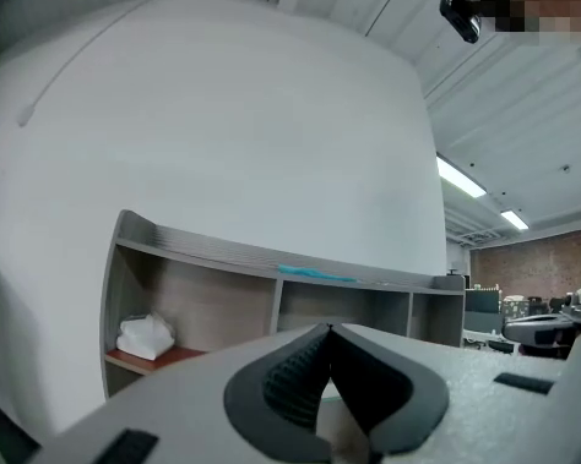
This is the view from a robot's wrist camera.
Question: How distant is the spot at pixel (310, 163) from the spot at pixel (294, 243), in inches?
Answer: 9.4 in

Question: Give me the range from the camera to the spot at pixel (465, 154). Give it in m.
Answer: 1.525 m

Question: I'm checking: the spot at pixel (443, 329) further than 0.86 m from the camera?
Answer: no

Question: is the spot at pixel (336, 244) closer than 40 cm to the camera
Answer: no

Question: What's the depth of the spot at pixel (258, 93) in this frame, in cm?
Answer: 53.8 cm

